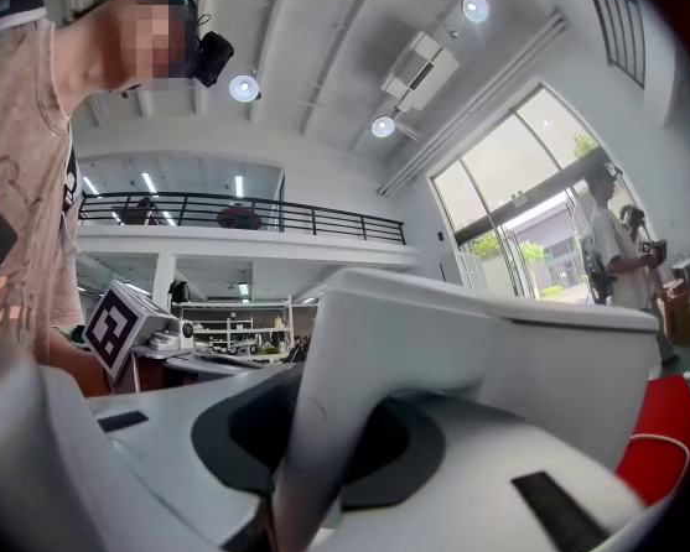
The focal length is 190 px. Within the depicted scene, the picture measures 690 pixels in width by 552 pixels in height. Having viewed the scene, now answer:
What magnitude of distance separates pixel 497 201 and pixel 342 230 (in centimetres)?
329.9

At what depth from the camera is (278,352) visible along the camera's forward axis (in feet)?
9.06

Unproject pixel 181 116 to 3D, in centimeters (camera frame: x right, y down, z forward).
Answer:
(-389.8, -388.7, 264.7)

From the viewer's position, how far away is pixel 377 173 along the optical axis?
4.92 metres

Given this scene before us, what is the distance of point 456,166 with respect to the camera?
3719 millimetres

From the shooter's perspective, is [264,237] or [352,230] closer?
[264,237]

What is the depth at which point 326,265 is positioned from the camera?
156.24 inches

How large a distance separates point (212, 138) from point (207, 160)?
0.79 m

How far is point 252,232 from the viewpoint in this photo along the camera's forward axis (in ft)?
9.49

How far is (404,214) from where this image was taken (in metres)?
4.81

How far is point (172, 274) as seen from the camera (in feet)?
7.21

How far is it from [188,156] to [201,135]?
587mm

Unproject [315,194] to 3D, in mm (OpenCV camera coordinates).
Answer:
(-657, -1847, 3991)

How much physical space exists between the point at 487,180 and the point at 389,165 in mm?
2700

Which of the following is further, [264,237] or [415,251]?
[415,251]

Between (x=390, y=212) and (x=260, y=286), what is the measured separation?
4.09 metres

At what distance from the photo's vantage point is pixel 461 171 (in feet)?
11.94

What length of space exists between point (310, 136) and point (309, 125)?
1.058 feet

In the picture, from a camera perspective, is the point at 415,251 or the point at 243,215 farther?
the point at 415,251

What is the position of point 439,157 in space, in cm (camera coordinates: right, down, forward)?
(226.7, -273.9, 374.6)

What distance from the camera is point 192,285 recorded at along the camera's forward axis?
13.492 feet
